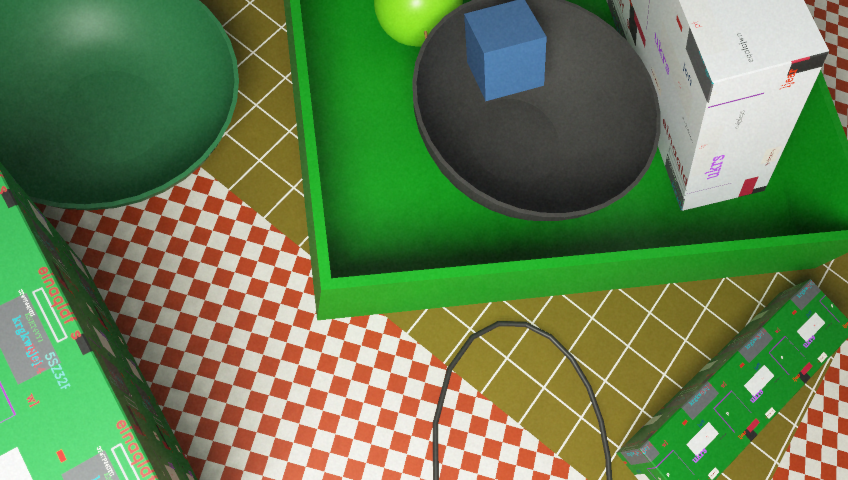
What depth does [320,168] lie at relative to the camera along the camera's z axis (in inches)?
21.58

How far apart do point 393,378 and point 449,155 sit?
0.171 m

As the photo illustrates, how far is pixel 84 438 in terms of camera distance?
0.990 ft

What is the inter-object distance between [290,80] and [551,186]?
0.719ft

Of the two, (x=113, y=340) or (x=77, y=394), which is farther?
(x=113, y=340)

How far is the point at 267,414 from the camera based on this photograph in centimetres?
48.4

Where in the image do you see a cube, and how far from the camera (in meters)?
[505, 49], 0.514 meters

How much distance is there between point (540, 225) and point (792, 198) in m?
0.218

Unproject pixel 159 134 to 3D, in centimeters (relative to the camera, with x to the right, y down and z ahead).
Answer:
(-19.2, -7.7, 53.5)

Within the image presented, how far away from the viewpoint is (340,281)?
44.5 centimetres

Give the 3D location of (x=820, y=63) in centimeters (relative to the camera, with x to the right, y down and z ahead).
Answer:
(21.8, -9.7, 40.5)

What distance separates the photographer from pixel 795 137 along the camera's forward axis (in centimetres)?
59.3

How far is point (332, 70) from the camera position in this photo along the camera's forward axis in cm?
57.9

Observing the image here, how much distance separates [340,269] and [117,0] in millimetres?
256

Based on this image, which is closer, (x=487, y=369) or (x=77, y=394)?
(x=77, y=394)

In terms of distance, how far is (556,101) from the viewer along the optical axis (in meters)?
0.595

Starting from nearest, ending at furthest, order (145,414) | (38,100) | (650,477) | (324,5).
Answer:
(145,414) → (650,477) → (38,100) → (324,5)

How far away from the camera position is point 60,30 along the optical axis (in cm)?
53.3
